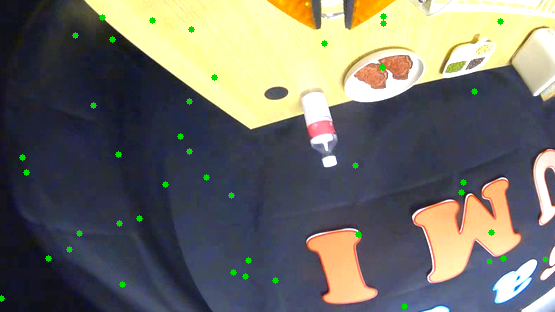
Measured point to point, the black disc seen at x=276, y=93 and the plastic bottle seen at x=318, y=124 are 12 centimeters apart.
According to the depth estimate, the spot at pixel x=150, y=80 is 76 centimeters from the camera.
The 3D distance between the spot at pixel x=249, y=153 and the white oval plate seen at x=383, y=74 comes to 47 centimeters.
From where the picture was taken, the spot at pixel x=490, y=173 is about 48 centimeters away.
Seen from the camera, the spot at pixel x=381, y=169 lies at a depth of 60 centimeters.
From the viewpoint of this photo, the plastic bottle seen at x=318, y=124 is 47 centimeters away.
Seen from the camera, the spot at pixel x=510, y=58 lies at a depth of 37 centimeters.
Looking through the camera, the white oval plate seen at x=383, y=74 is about 43 centimeters away.
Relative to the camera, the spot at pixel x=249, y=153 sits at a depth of 72 centimeters.
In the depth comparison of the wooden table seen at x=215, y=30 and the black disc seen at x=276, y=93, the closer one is the wooden table.
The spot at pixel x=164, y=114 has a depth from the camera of 76 centimeters.
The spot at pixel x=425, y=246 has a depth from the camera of 51 centimeters.
